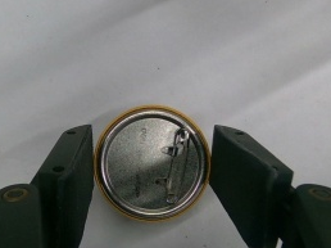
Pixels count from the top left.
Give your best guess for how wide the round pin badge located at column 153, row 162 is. 4.2 cm
